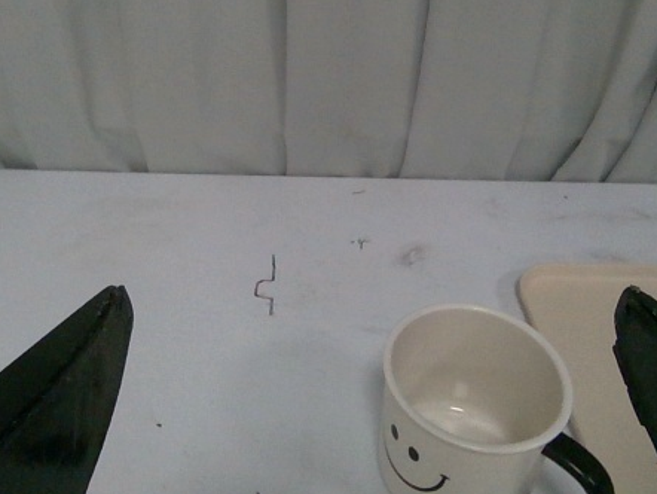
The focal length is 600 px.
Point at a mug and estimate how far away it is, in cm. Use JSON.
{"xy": [477, 392], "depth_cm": 37.4}
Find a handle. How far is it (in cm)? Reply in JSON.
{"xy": [564, 451], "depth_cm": 27.7}
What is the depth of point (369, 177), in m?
0.621
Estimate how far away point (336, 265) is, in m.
0.504
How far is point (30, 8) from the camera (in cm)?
49.6
